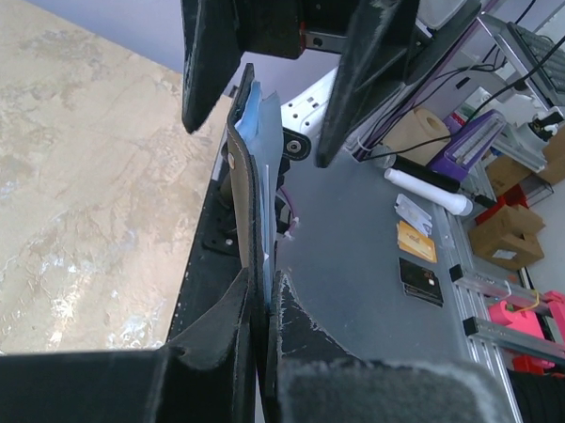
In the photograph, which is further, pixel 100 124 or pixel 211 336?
pixel 100 124

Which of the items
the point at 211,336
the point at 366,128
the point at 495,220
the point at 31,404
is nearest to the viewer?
the point at 31,404

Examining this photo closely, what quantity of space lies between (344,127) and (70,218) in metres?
0.399

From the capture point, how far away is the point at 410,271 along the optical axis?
26.38 inches

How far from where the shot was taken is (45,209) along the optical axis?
1.441 ft

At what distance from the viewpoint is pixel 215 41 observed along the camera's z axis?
0.665 feet

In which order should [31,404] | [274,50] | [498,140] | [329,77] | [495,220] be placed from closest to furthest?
[31,404] < [274,50] < [329,77] < [498,140] < [495,220]

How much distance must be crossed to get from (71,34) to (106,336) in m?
0.533

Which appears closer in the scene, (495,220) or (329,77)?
(329,77)

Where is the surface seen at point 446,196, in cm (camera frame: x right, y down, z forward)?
(37.9, -3.4, 84.2)

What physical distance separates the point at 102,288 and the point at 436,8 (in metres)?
0.470

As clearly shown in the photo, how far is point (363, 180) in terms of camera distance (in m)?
0.774

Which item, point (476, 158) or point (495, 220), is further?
point (495, 220)

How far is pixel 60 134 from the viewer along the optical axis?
50.8 cm

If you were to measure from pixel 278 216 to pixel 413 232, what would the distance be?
31.5 cm

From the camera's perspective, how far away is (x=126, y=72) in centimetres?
64.1

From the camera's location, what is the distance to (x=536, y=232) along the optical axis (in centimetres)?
248.7

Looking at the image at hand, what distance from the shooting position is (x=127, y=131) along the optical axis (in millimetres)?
568

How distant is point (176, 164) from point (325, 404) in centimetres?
57.8

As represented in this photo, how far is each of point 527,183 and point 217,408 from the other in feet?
10.147

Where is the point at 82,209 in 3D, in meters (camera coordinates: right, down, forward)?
(-0.252, -0.003, 0.461)

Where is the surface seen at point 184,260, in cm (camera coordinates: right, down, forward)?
(-13.0, 6.6, 48.7)

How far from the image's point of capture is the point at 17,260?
39.3 cm
